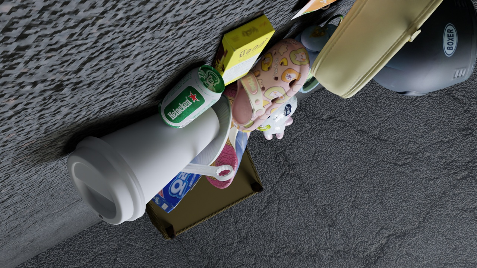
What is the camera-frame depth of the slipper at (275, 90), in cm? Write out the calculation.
Edges: (305, 49), (232, 122)
Actual size parallel to the image plane ≈ 17.5 cm
Size in pixels = √((305 − 232)² + (122 − 49)²) = 103 px
Focal length ≈ 340 px
Depth = focal length × actual size / size in pixels = 340 × 17.5 / 103 = 57.8 cm
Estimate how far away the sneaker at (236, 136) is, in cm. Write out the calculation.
Edges: (237, 84), (216, 187)
Actual size parallel to the image plane ≈ 22.5 cm
Size in pixels = √((237 − 216)² + (187 − 84)²) = 105 px
Depth = focal length × actual size / size in pixels = 340 × 22.5 / 105 = 72.9 cm
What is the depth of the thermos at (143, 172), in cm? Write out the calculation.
Edges: (69, 175), (219, 125)
Actual size parallel to the image plane ≈ 24.3 cm
Size in pixels = √((219 − 69)² + (175 − 125)²) = 158 px
Depth = focal length × actual size / size in pixels = 340 × 24.3 / 158 = 52.3 cm
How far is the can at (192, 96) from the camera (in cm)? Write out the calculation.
Edges: (163, 119), (219, 72)
Actual size parallel to the image plane ≈ 10.1 cm
Size in pixels = √((219 − 163)² + (119 − 72)²) = 73 px
Depth = focal length × actual size / size in pixels = 340 × 10.1 / 73 = 47.0 cm
